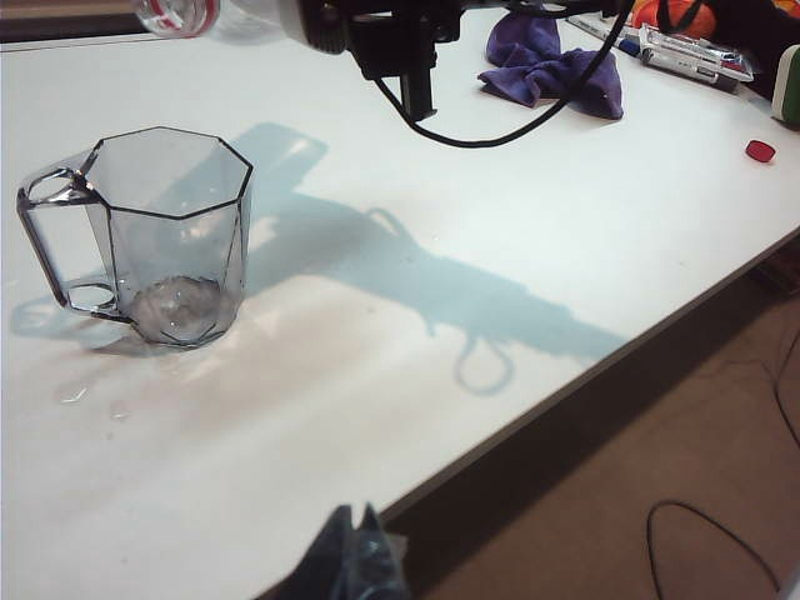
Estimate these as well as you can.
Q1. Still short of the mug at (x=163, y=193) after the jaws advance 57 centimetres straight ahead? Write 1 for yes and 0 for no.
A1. 0

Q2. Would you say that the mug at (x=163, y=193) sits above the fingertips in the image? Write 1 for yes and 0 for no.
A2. 1

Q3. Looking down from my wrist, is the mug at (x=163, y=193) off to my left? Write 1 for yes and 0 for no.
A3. 1

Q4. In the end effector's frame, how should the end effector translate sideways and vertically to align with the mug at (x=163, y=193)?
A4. left: 13.4 centimetres and down: 2.4 centimetres

